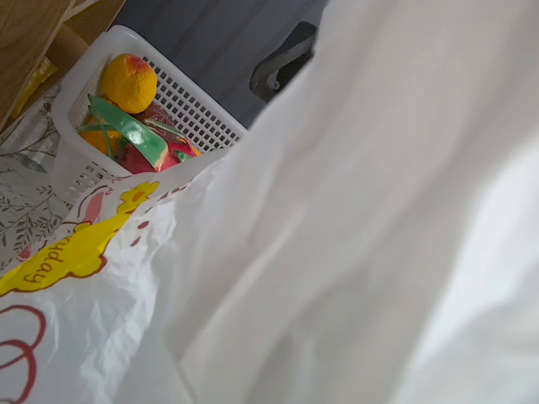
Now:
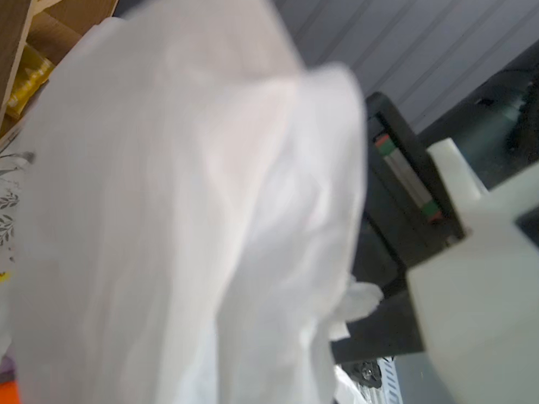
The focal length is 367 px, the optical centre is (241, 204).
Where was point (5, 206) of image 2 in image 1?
out of view
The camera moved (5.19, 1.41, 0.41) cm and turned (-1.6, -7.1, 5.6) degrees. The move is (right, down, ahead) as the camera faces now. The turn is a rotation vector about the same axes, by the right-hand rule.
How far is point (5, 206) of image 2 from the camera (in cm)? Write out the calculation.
Match in image 1: out of view, so can't triangulate
Depth by eye ≈ 36.6 cm
